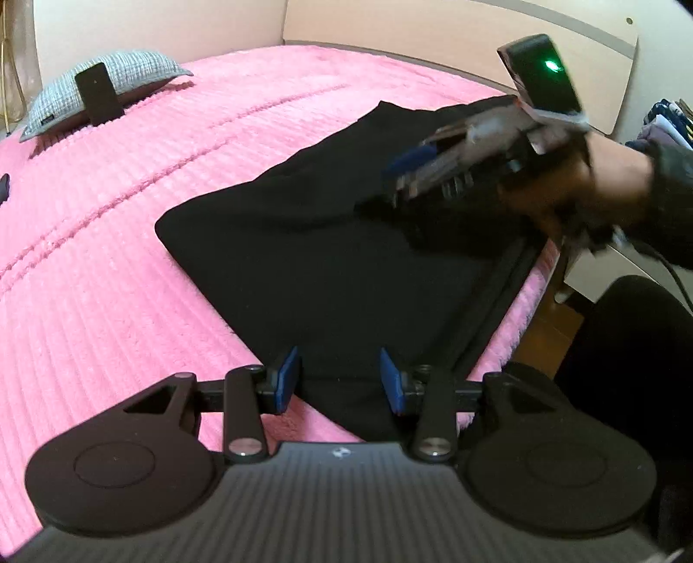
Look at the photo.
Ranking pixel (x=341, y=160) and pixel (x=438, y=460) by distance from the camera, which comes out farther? Pixel (x=341, y=160)
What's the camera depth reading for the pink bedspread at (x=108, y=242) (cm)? 21.3 cm
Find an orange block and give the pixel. Not in the image
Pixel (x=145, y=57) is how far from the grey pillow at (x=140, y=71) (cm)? 5.3 cm
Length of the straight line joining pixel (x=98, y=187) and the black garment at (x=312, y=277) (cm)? 29.7 cm
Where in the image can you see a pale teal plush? Pale teal plush not visible
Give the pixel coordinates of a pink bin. Not in this picture
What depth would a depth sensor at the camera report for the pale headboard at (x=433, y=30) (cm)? 87.2 cm
